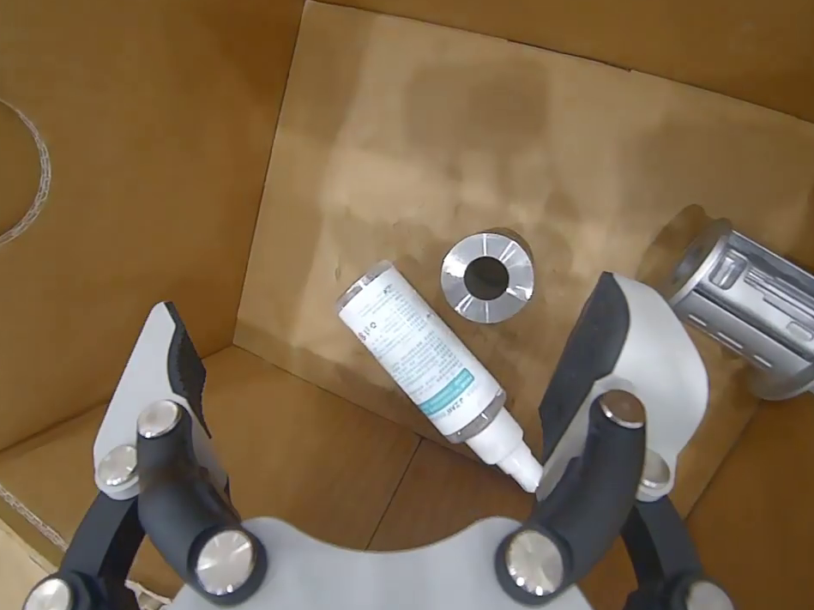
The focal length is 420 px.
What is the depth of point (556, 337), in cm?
21.7
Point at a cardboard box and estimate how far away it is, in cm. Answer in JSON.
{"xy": [220, 63], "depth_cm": 19.3}
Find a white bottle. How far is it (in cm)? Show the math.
Location: (418, 350)
Endpoints: (420, 408), (476, 358)
Apparent size = √((476 − 420)² + (408 − 358)²) = 75 px
True size ≈ 3.7 cm
Distance from the camera = focal length × true size ÷ apparent size = 420 × 3.7 ÷ 75 = 20.7 cm
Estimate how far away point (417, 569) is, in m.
0.060
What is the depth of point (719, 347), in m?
0.192
